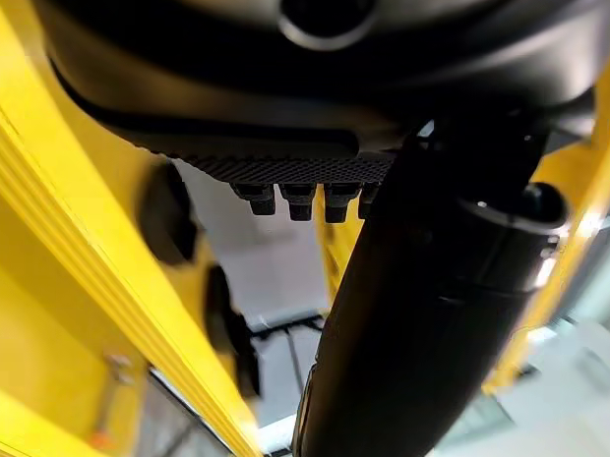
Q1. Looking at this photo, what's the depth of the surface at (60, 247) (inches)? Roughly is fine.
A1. Somewhere near 17 in.

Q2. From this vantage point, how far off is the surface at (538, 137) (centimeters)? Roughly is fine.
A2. Roughly 5 cm.

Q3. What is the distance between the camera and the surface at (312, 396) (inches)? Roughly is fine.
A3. Estimated at 3 in.

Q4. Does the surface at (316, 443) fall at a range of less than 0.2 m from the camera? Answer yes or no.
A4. yes

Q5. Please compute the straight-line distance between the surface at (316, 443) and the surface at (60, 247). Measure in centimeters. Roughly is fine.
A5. Around 51 cm.

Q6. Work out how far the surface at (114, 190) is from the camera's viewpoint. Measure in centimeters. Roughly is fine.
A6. Around 49 cm.

